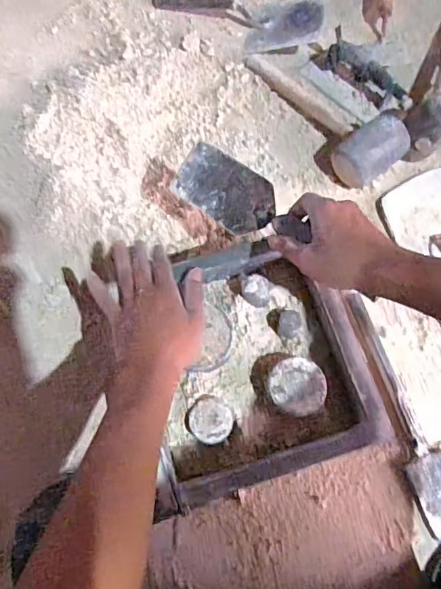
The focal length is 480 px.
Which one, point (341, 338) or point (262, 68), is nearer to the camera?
point (341, 338)

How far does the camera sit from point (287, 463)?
0.494 meters

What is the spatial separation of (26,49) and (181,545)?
0.749 m

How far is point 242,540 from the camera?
55.6 cm

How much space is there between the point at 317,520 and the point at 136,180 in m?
0.508

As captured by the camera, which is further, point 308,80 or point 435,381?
point 308,80

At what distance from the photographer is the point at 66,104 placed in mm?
685

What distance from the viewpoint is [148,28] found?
0.770 metres

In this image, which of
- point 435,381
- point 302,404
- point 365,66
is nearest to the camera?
point 302,404

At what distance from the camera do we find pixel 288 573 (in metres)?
0.548

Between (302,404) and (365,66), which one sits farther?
(365,66)

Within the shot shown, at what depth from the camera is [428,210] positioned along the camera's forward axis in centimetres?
67.4

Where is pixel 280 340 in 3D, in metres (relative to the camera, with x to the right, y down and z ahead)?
(0.068, 0.052, 0.537)

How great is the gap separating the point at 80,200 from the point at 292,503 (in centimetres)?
45.9

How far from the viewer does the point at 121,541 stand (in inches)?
12.69

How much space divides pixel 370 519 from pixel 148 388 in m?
0.340

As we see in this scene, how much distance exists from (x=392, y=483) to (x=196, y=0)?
0.785m

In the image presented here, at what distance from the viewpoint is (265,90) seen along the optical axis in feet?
2.426

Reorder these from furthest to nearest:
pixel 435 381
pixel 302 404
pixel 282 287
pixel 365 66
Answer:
pixel 365 66
pixel 435 381
pixel 282 287
pixel 302 404

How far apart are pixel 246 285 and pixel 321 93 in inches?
15.73

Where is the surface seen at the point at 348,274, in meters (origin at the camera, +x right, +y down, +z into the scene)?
(0.109, -0.017, 0.404)

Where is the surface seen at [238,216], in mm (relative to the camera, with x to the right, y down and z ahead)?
(20, -87, 532)

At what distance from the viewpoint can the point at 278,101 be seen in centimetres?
73.4
